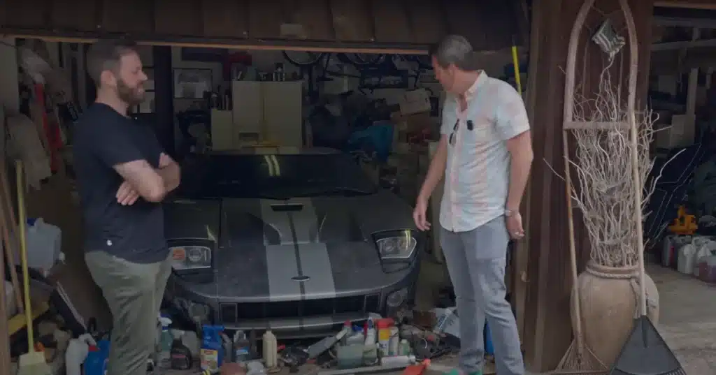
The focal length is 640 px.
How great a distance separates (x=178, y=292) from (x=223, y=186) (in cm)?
115

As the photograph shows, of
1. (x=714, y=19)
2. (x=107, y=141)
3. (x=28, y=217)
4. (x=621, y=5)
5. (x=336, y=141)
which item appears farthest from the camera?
(x=336, y=141)

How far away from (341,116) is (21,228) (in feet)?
19.6

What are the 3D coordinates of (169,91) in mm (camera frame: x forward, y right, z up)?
(7656, -2246, 1150)

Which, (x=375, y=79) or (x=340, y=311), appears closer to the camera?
(x=340, y=311)

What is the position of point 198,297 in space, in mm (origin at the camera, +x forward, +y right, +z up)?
(3734, -925, -642)

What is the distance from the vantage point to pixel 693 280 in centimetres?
573

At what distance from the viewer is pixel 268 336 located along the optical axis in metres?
3.65

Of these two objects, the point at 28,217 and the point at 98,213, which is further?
the point at 28,217

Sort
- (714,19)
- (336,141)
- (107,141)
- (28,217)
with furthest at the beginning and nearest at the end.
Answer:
(336,141)
(714,19)
(28,217)
(107,141)

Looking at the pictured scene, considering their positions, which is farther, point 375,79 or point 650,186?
point 375,79

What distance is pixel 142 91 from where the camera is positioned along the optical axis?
2834 mm

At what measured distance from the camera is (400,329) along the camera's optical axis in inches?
159

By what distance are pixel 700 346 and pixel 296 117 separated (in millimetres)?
5671

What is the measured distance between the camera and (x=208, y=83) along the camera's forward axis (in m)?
9.48

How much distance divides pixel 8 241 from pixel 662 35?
639 cm

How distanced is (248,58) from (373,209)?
5601mm

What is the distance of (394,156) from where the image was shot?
7617mm

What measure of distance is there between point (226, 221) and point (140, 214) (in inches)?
60.8

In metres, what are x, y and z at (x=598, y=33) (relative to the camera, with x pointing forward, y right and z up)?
(3.38, 1.27, 0.81)

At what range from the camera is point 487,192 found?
296 cm

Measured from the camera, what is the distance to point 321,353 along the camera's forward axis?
3.78 metres

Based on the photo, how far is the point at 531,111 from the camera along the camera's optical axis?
140 inches
